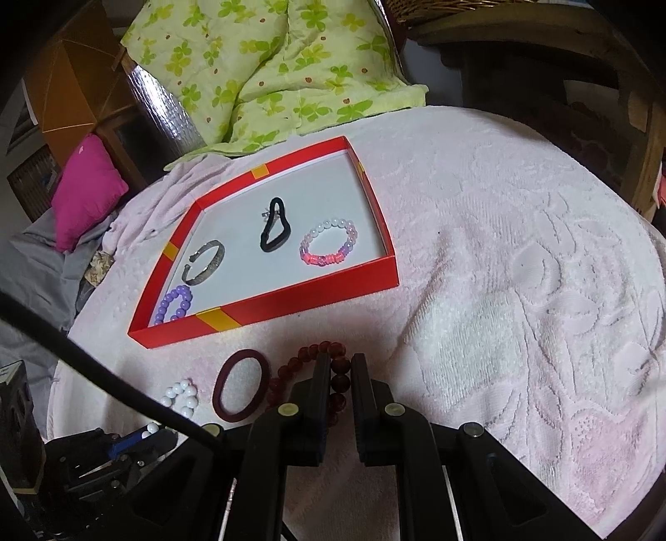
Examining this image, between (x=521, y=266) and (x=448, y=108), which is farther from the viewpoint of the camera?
(x=448, y=108)

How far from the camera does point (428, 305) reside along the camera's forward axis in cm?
15.5

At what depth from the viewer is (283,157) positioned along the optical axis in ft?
1.10

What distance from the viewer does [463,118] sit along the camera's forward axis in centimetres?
36.0

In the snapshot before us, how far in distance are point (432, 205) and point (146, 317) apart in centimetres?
32.3

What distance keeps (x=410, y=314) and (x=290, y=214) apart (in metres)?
0.17

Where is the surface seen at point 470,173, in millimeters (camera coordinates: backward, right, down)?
(-239, 151, -136)

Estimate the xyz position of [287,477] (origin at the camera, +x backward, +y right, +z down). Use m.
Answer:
(-0.116, -0.028, 0.105)

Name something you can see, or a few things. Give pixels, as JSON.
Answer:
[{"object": "dark red beaded bracelet", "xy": [291, 368]}, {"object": "maroon smooth bangle", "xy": [239, 385]}]

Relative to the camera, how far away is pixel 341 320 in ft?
0.56

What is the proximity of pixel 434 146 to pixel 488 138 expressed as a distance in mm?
97

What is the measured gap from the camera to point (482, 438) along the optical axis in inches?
2.47

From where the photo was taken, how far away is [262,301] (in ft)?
0.56

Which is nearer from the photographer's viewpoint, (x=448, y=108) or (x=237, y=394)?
(x=237, y=394)

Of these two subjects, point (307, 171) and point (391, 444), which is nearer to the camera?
point (391, 444)

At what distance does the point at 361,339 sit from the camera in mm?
158

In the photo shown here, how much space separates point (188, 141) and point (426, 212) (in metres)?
1.06

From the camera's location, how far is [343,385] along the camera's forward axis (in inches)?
4.69
